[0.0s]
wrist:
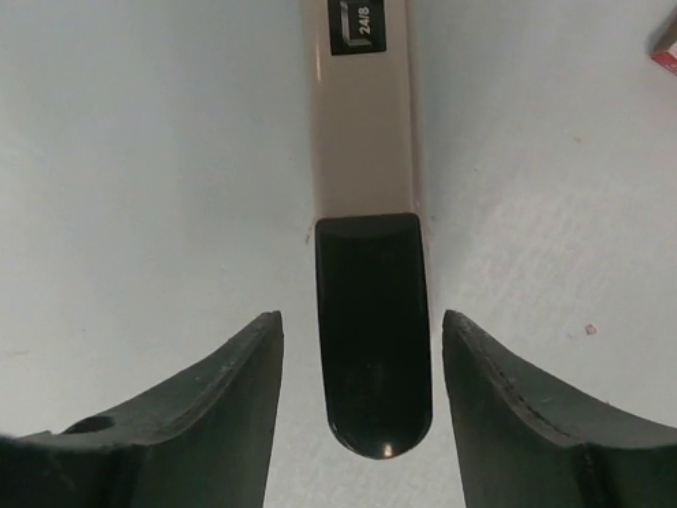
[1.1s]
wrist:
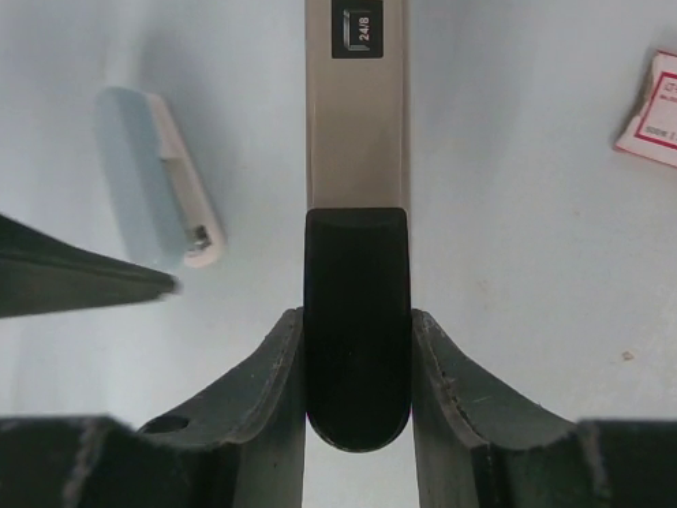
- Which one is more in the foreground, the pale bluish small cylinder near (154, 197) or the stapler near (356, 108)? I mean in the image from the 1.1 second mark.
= stapler
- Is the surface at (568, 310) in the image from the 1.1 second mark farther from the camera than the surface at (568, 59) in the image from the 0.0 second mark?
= yes
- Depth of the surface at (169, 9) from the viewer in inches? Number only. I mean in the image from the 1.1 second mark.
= 12.3
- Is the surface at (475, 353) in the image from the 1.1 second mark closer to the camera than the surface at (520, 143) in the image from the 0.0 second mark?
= no
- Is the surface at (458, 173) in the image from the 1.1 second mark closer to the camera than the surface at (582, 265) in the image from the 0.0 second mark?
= no
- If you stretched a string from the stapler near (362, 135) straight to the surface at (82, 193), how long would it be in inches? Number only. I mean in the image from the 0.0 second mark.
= 4.3
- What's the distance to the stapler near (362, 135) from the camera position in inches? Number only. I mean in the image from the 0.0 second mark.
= 5.0
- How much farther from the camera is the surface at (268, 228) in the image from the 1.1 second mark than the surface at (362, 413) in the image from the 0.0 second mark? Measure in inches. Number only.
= 6.7
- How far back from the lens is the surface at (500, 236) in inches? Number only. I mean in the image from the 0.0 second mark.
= 7.0
